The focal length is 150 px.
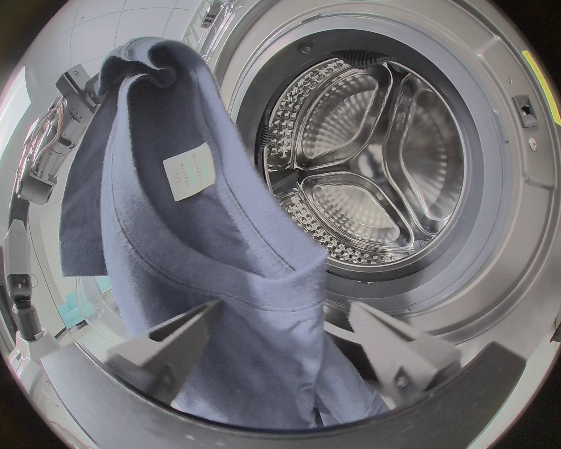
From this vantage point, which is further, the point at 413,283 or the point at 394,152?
the point at 394,152

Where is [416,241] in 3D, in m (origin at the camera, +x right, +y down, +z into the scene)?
(0.344, 0.043, 0.306)

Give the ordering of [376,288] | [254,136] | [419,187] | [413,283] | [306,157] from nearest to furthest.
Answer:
[413,283] < [376,288] < [254,136] < [419,187] < [306,157]

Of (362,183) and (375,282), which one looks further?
(362,183)

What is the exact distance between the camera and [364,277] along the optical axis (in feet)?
0.668

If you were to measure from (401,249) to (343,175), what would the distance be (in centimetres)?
26.1

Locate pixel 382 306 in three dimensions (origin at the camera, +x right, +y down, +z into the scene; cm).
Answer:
(10.8, 8.7, 13.1)

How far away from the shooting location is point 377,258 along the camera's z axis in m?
0.364

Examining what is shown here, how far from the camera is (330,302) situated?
0.185 metres

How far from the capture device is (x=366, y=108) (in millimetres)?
276

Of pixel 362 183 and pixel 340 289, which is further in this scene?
pixel 362 183

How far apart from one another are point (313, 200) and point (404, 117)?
351 millimetres

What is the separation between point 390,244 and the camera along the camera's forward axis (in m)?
0.363

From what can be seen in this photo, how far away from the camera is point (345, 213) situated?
43.6cm

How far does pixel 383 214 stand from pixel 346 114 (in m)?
0.278

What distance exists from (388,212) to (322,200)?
20.5 cm

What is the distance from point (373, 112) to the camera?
26.8 cm

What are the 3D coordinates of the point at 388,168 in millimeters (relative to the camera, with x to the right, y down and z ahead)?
(246, -126, 291)

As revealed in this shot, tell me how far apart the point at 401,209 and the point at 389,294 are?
281 mm

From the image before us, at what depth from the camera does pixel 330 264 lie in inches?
9.83

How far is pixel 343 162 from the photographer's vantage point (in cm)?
37.4

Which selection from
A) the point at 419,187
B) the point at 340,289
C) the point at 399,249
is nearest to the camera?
the point at 340,289

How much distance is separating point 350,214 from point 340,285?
0.278m
